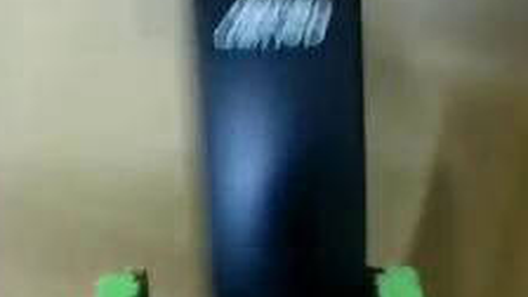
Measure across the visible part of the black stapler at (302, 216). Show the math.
Real span ≈ 2.9 cm
Endpoints: (204, 223), (364, 213)
Apparent span = √((364 − 204)² + (223 − 213)²) = 160 px
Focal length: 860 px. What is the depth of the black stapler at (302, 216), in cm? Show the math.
Depth = focal length × real span / apparent span = 860 × 2.9 / 160 = 15.6 cm
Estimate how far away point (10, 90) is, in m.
0.214
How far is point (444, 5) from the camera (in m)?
0.187
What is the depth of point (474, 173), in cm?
19.9
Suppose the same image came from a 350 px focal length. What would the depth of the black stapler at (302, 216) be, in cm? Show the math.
Depth = focal length × real span / apparent span = 350 × 2.9 / 160 = 6.3 cm
